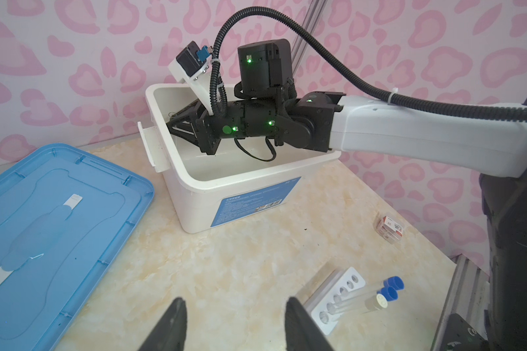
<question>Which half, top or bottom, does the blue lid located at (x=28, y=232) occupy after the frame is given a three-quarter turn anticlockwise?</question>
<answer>top</answer>
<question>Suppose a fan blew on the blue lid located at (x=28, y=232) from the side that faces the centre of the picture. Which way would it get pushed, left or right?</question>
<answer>left</answer>
